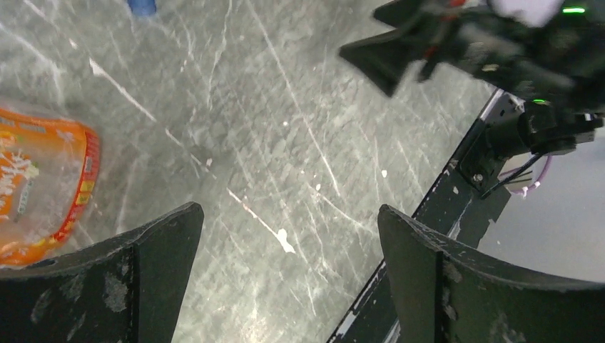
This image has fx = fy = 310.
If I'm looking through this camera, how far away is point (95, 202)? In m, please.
It's about 0.324 metres away.

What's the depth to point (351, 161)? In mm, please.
Around 434 millimetres.

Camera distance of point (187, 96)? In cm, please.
Estimated at 37.6 centimetres.

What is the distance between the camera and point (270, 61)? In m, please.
Looks like 0.422 metres.

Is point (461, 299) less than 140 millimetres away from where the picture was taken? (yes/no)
yes

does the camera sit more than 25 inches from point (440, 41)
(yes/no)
no

